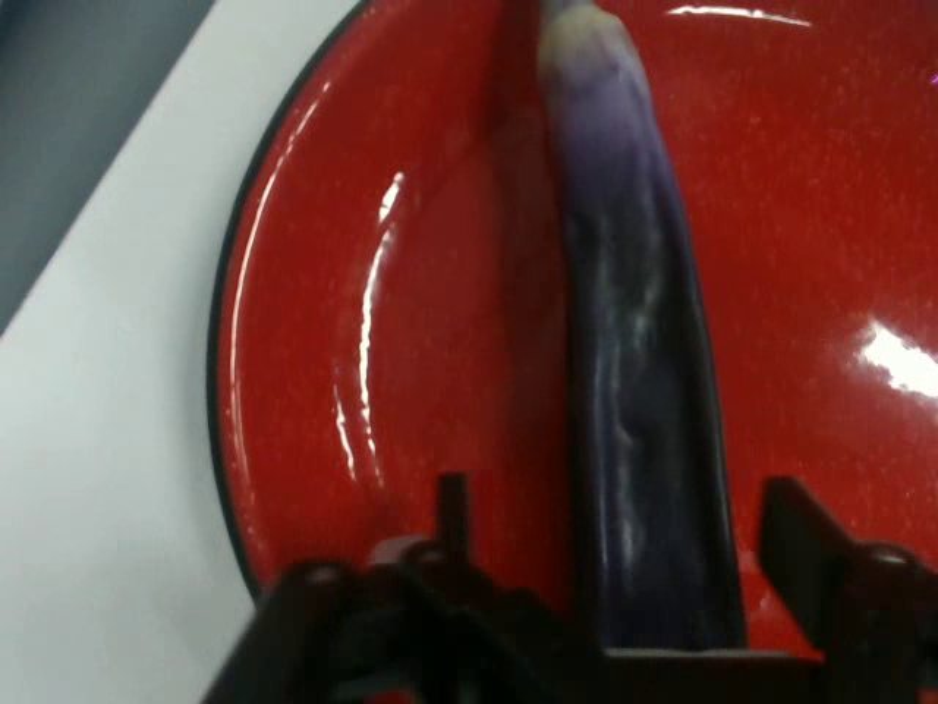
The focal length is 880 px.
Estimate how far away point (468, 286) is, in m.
0.237
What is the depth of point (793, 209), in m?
0.236
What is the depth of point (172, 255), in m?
0.247
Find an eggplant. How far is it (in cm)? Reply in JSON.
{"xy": [644, 440], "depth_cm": 20.6}
